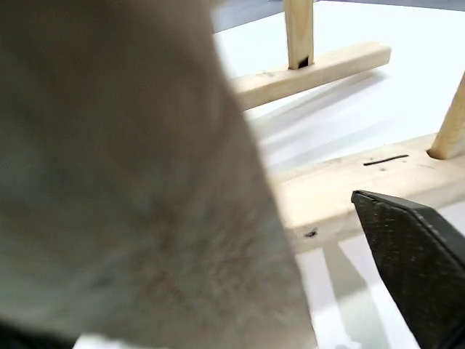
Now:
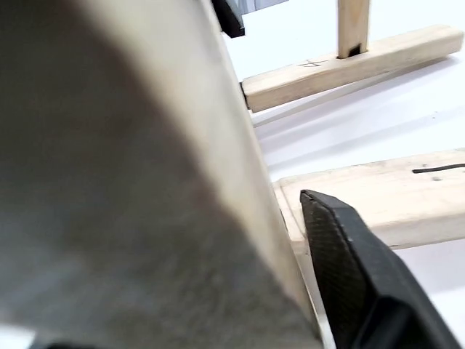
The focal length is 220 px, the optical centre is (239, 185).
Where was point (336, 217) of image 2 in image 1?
on the gripper
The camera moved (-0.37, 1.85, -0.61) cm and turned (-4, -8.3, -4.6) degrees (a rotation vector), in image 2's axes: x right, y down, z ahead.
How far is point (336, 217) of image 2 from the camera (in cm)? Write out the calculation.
Same point in image 1: it moves with the camera, so can't triangulate
Depth ~ 6.8 cm
